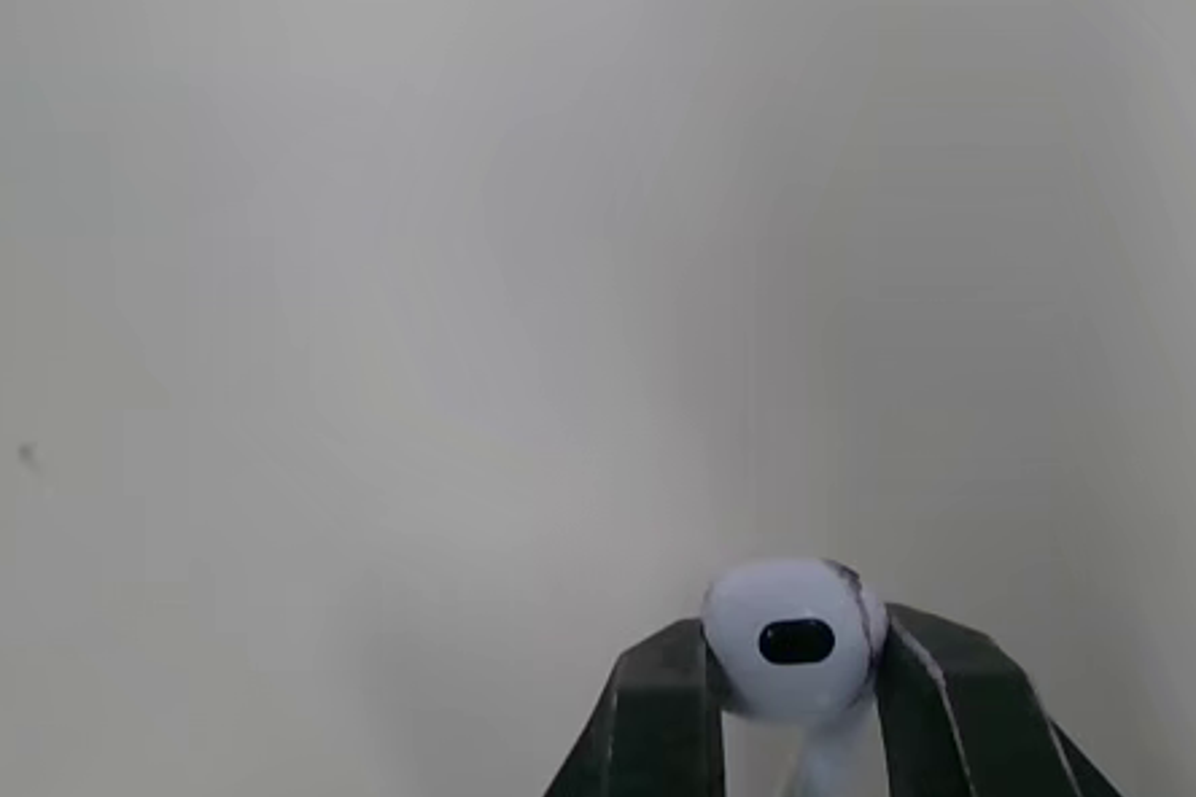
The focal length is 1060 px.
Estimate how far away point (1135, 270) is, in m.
0.107
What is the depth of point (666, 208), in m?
0.105
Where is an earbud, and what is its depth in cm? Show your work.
Pixel: (793, 626)
Opposite edges: (778, 562), (842, 796)
Size in the image = √((842 − 778)² + (796 − 562)²) = 243 px
Actual size ≈ 2.3 cm
Depth = focal length × actual size / size in the image = 1060 × 2.3 / 243 = 10.0 cm
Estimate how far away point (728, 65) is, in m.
0.103
